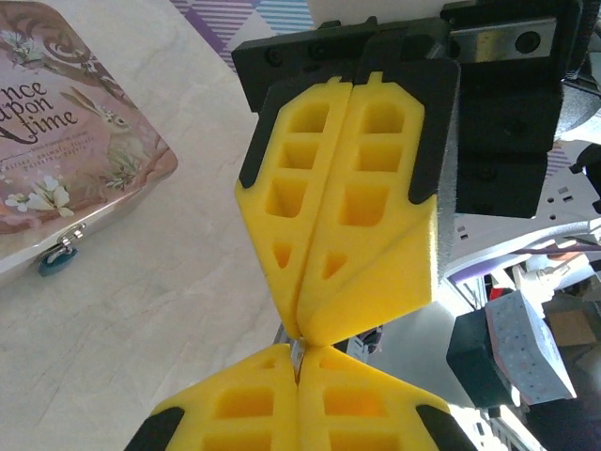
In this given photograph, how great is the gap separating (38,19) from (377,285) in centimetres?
36.8

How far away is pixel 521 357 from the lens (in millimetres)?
622

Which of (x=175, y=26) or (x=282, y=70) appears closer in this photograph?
(x=282, y=70)

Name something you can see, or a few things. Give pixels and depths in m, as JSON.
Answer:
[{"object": "pink illustrated tin", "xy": [66, 141], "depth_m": 0.272}]

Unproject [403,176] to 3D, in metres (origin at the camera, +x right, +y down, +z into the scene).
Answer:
(0.023, -0.011, 0.079)

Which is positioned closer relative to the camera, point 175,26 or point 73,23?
point 73,23

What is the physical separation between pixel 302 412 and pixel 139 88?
0.496 metres

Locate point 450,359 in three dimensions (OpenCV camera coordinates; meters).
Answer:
(0.303, 0.259, 0.716)

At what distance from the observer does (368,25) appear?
10.9 centimetres

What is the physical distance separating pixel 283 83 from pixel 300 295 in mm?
63

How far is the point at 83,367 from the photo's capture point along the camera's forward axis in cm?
28.9

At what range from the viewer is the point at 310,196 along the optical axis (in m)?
0.085

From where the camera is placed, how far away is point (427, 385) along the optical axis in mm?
632

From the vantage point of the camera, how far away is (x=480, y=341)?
0.695m

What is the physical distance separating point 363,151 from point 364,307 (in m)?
0.036

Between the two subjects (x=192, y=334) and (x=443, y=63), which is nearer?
(x=443, y=63)

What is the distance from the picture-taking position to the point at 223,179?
0.501 m

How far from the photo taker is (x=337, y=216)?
0.266 feet
